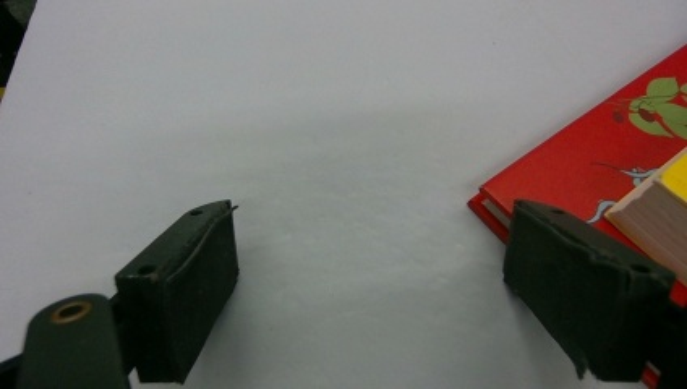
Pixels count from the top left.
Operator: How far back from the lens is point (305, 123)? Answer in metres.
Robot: 0.130 metres
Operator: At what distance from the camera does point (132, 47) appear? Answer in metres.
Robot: 0.152 metres
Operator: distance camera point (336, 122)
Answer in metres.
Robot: 0.130 metres
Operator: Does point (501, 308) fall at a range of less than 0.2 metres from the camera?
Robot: yes
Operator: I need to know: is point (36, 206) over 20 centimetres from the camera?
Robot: no
